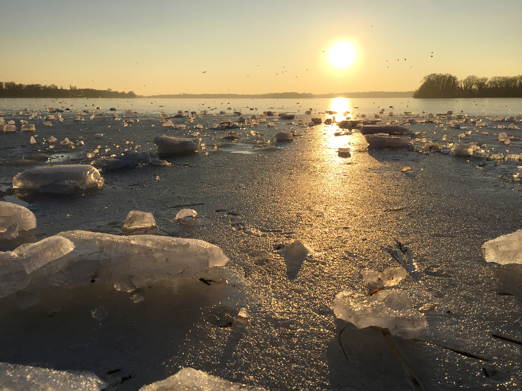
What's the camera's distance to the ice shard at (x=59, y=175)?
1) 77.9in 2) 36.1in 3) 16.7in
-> 2
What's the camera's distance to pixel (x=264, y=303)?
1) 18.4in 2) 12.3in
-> 1
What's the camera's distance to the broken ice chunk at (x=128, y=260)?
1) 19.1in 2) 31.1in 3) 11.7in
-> 1
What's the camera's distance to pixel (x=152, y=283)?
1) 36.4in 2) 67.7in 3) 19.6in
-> 3
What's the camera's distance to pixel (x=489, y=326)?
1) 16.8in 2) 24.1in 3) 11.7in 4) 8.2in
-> 1
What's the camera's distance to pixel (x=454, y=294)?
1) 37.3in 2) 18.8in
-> 2
